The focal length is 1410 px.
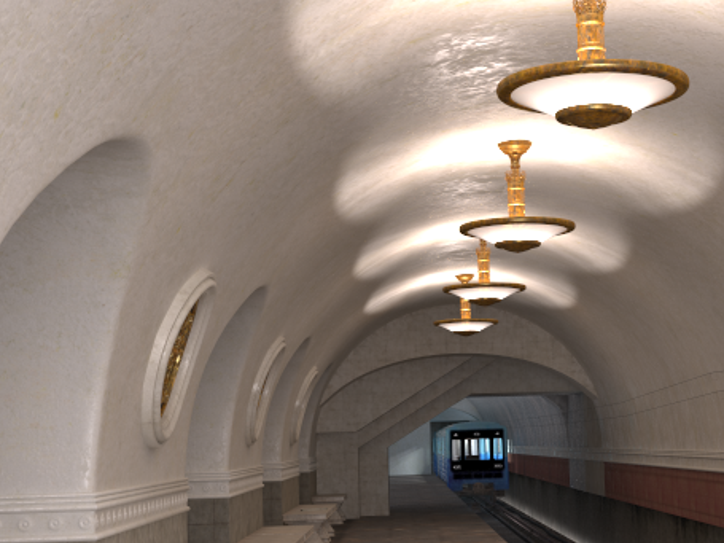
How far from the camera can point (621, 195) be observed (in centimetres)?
1361

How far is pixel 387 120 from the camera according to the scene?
10.2 meters

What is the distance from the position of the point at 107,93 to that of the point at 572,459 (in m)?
27.4

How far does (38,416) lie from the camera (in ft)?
25.8

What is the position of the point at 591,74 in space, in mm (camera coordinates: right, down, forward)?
(1132, -976, 6935)

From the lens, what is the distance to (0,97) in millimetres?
4817

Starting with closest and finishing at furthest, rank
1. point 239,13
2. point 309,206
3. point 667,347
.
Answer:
point 239,13 → point 309,206 → point 667,347

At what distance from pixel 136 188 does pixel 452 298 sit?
1842cm

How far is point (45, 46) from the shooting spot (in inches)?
194

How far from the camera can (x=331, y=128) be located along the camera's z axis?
9.53m

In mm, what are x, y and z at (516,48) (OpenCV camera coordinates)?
(1013, -1458, 9237)

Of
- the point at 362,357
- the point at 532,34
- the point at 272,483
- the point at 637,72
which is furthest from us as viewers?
the point at 362,357

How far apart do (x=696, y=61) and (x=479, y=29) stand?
5.01 feet

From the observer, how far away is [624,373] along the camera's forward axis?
2238 centimetres

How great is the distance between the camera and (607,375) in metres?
24.1

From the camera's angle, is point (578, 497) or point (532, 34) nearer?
point (532, 34)

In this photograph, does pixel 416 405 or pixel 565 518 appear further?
pixel 565 518

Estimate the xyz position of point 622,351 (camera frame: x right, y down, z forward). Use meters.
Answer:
(4.01, 1.22, 21.42)

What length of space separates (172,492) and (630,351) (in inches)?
466

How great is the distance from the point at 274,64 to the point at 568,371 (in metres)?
19.6

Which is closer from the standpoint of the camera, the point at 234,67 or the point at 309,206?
the point at 234,67

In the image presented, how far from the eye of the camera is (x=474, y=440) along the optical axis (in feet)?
162

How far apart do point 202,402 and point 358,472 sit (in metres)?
14.6
